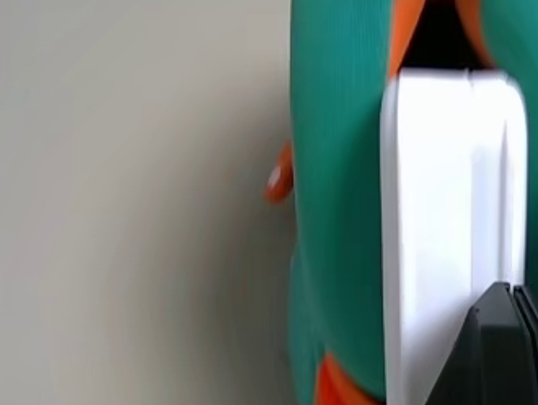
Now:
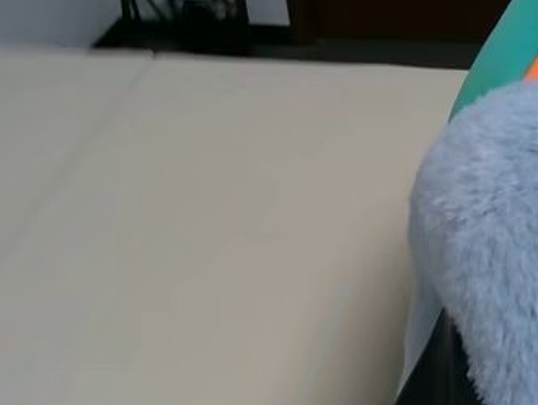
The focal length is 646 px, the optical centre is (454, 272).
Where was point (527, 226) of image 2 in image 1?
moved
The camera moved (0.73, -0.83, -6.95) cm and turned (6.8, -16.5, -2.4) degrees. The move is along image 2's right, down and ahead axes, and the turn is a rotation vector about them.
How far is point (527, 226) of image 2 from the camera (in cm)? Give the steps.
Same point in image 1: it moved, so can't triangulate
Depth by eye ~ 9.5 cm
